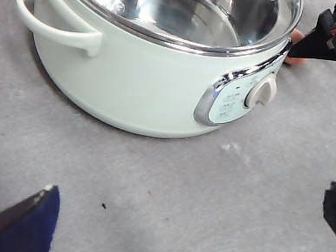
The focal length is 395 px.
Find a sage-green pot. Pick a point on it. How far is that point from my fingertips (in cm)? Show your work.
Where the fingertips would meet: pixel (193, 197), depth ≈ 13.3 cm
Sage-green pot: pixel (127, 82), depth ≈ 31.6 cm
Ahead = object depth − fingertip depth = 31.6 − 13.3 = 18.3 cm
Right of the fingertips ≈ -5.3 cm
Down from the fingertips ≈ -5.5 cm
Straight-line distance = √(ahead² + right² + down²) = √(18.3² + (-5.3)² + (-5.5)²) = 19.8 cm
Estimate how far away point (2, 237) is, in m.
0.097
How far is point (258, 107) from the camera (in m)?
0.472
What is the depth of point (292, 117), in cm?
48.2
